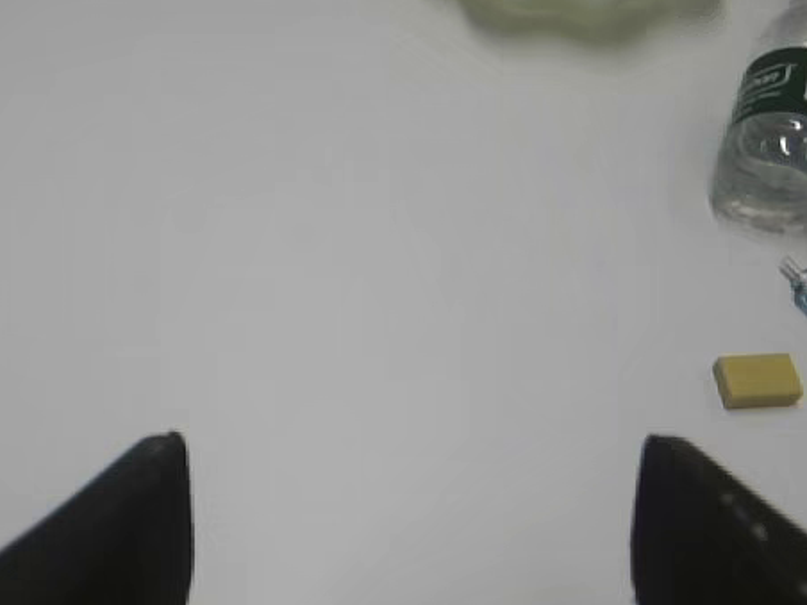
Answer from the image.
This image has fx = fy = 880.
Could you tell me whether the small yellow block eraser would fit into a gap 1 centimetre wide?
No.

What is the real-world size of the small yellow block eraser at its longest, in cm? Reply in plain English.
The estimated length of the small yellow block eraser is 3.4 centimetres.

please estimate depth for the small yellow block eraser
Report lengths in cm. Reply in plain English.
The depth of the small yellow block eraser is 38.7 centimetres.

